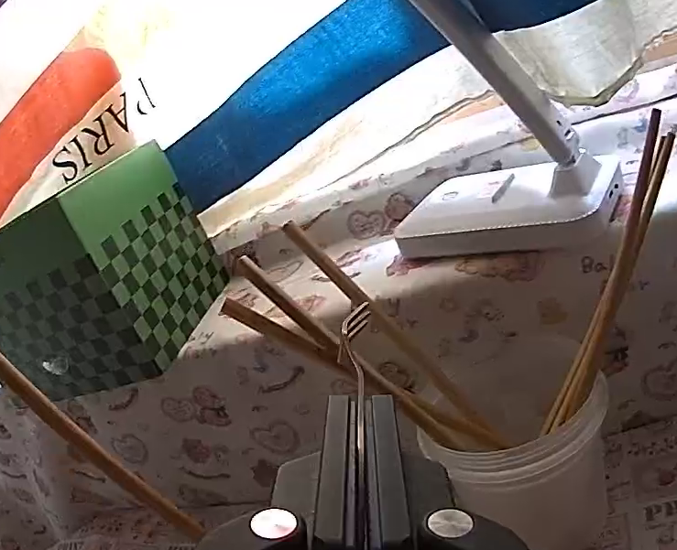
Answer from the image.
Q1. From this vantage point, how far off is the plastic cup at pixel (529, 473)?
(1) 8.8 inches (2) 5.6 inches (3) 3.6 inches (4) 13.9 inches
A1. 1

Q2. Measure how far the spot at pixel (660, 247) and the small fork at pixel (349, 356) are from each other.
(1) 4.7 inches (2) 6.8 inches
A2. 2

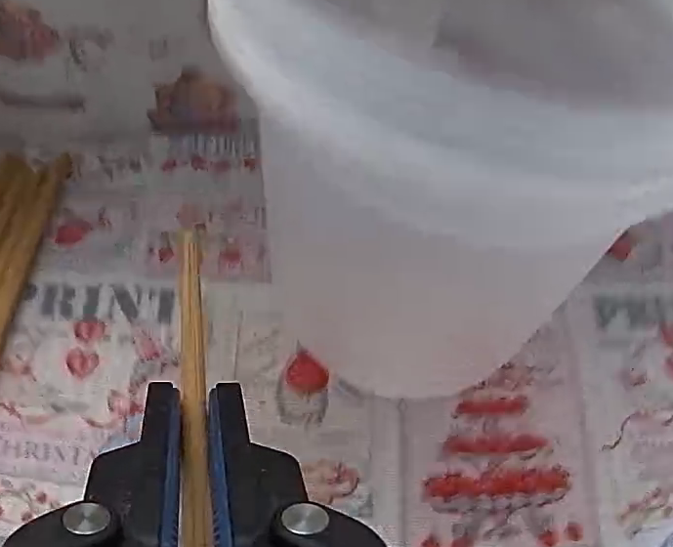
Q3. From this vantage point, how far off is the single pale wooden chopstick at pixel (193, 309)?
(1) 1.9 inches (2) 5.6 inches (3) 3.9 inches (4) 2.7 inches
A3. 2

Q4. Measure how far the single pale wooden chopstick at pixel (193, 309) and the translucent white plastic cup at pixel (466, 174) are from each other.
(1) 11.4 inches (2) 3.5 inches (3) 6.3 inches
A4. 2

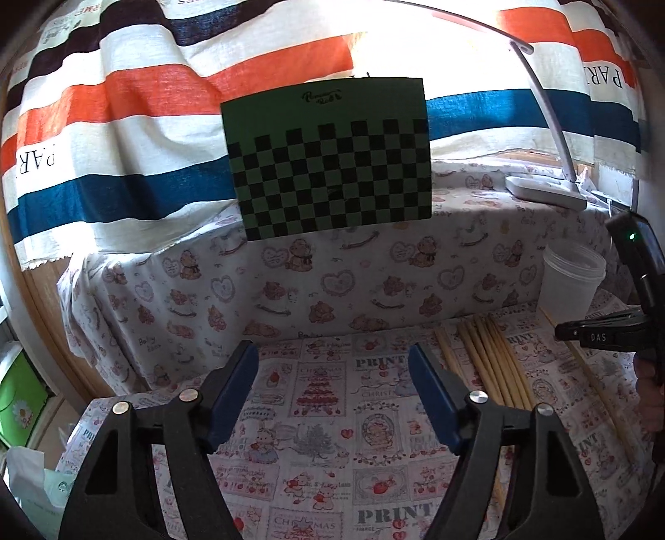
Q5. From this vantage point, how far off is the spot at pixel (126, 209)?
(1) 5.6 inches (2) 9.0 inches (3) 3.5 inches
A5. 2

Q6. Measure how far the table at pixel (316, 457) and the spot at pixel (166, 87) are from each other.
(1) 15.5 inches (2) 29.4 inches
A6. 1

